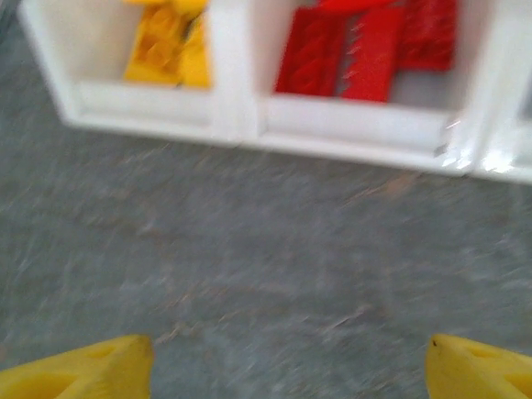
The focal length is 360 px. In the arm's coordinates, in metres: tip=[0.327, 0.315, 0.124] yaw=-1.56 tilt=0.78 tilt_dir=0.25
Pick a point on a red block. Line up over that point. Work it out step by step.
Red block: at (314, 54)
Going straight down, the gripper lands at: (332, 338)
Error right in the picture: about -0.002 m
Error up in the picture: about 0.161 m
Picture right, in the arm's axes = (cos(yaw), sin(yaw)) = (cos(-1.56), sin(-1.56)) = (0.011, -1.000)
Picture up, in the arm's axes = (-sin(yaw), cos(yaw)) = (1.000, 0.011)
Move = error right * picture right + error up * picture up = -0.002 * (0.011, -1.000) + 0.161 * (1.000, 0.011) = (0.161, 0.004) m
Target = tip + move = (0.327, 0.315) + (0.161, 0.004) = (0.488, 0.319) m
Distance to move = sqrt(0.161^2 + 0.004^2) = 0.161 m
Lined up before moving (within 0.02 m)? 0.161 >= 0.02, so no
